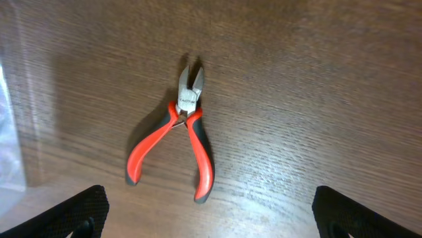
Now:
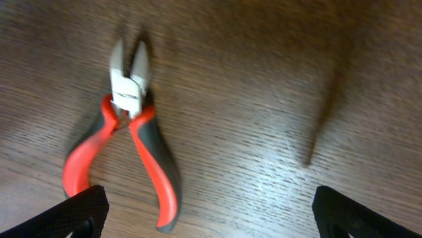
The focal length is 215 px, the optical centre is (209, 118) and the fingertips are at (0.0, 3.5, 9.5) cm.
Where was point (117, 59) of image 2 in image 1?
[184, 77]
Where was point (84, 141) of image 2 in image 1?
[148, 135]
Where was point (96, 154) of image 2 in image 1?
[155, 144]
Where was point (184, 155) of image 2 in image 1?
[218, 142]
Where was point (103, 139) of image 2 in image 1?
[165, 132]
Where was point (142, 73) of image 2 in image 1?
[199, 86]
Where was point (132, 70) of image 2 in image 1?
[194, 84]
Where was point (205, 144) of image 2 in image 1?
[233, 134]
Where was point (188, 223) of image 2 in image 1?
[215, 198]
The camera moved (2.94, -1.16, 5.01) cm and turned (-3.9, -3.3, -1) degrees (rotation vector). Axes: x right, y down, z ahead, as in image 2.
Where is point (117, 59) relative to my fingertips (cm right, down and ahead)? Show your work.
In image 1: (184, 77)
Lens distortion: small
Corrected for the turn = (184, 77) rotated by (3.9, 3.3, 1) degrees = (197, 62)
Shift in x = 197 - 117 = 80 px
Pixels from centre = 197 - 209 = -12 px
Depth = (focal length * move right - pixels from centre * move ahead) / shift = (215 * 2.94 - (-12) * 5.01) / 80 = (632.1 - (-60.12)) / 80 = 692.22 / 80 = 8.7 cm
Right of the camera = (x - centre x) * depth / focal length = (117 - 209) * 8.7 / 215 = -3.7 cm
Down from the camera = (y - centre y) * depth / focal length = (59 - 118) * 8.7 / 215 = -2.4 cm
From the fingertips = (right, down, depth) - fingertips = (-3.7, -2.4, 8.7) - (0.0, 3.5, 9.5) = (-3.7, -5.9, -0.8) cm
If I closed now, would that point be between the fingertips? no
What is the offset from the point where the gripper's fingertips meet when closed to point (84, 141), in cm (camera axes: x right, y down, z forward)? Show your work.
In image 1: (148, 135)
Lens distortion: small
Corrected for the turn = (148, 135) rotated by (3.9, 3.3, 1) degrees = (161, 119)
Shift in x = 161 - 84 = 77 px
Pixels from centre = 161 - 209 = -48 px
Depth = (focal length * move right - pixels from centre * move ahead) / shift = (215 * 2.94 - (-48) * 5.01) / 77 = (632.1 - (-240.48)) / 77 = 872.58 / 77 = 11.3 cm
Right of the camera = (x - centre x) * depth / focal length = (84 - 209) * 11.3 / 215 = -6.6 cm
Down from the camera = (y - centre y) * depth / focal length = (141 - 118) * 11.3 / 215 = 1.2 cm
From the fingertips = (right, down, depth) - fingertips = (-6.6, 1.2, 11.3) - (0.0, 3.5, 9.5) = (-6.6, -2.3, 1.8) cm
If I closed now, would that point be between the fingertips? no
